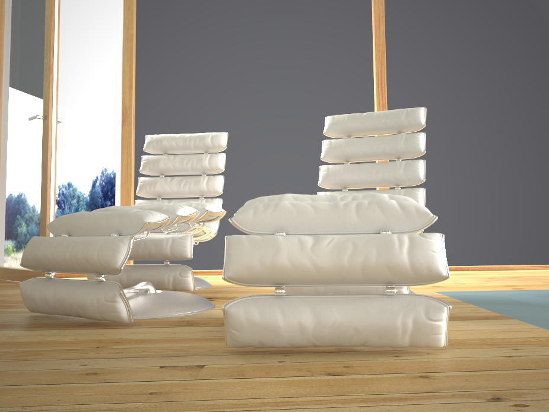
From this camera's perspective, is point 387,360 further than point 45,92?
No

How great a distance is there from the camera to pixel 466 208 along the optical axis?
3.93 metres

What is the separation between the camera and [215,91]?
3.89 meters

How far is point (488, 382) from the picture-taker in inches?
42.2

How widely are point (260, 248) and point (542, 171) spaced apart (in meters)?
3.37

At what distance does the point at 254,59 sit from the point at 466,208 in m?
1.95

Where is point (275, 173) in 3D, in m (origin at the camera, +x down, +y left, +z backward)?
(-0.24, 0.00, -3.88)

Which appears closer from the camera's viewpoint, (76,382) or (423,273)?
(76,382)

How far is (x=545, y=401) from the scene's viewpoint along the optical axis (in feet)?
3.10

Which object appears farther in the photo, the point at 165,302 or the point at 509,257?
the point at 509,257

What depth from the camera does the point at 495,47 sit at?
13.1 feet

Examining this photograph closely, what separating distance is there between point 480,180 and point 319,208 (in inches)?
114

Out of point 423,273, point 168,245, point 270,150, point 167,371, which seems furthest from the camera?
point 270,150

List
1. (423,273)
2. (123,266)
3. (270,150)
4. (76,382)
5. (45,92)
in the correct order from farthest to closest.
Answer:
1. (270,150)
2. (45,92)
3. (123,266)
4. (423,273)
5. (76,382)

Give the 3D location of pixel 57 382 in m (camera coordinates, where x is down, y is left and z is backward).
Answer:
(0.37, 0.45, -1.12)

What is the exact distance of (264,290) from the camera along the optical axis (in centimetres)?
281

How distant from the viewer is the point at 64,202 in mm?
25567

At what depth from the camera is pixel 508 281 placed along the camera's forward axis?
3.07m

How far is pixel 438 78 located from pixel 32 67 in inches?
112

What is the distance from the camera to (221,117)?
388cm

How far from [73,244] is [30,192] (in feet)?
5.53

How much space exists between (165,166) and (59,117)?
2414 centimetres

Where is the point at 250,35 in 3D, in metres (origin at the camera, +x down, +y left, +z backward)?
(-1.28, 0.18, -3.92)
